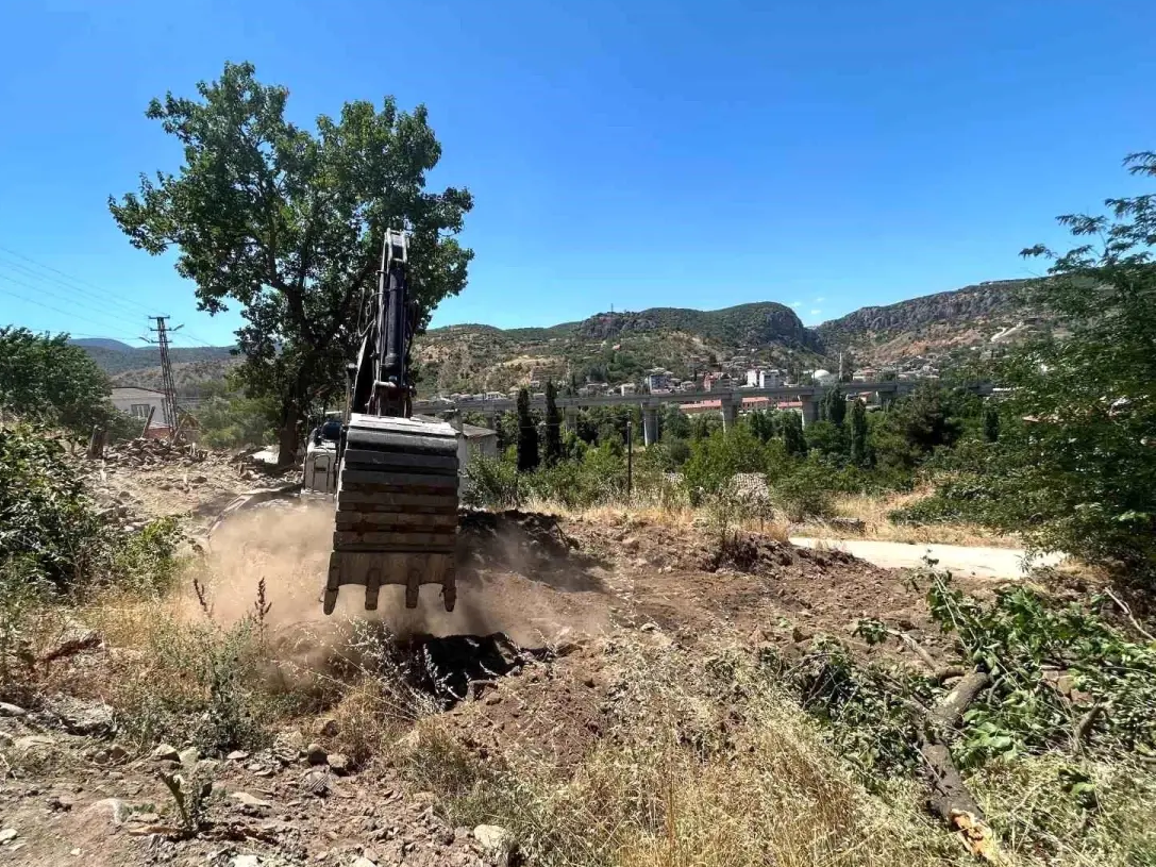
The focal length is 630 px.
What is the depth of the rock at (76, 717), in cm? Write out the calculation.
Opposite edges: (46, 709), (115, 724)
True size ≈ 38.9 cm
Size in pixels = √((115 - 46)² + (724 - 709)²) = 71 px
Depth = focal length · true size / size in pixels = 630 · 38.9 / 71 = 345.2 cm
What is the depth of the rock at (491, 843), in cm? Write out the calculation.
Opposite edges: (476, 826), (510, 864)
True size ≈ 23.4 cm
Size in pixels = √((510 - 476)² + (864 - 826)²) = 51 px
Depth = focal length · true size / size in pixels = 630 · 23.4 / 51 = 289.1 cm
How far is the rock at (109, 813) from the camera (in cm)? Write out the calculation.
Opposite edges: (94, 803), (125, 821)
True size ≈ 15.0 cm
Size in pixels = √((125 - 94)² + (821 - 803)²) = 36 px
Depth = focal length · true size / size in pixels = 630 · 15.0 / 36 = 262.5 cm
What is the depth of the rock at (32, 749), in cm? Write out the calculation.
Opposite edges: (13, 749), (56, 749)
True size ≈ 20.4 cm
Size in pixels = 56 - 13 = 43 px
Depth = focal length · true size / size in pixels = 630 · 20.4 / 43 = 298.9 cm
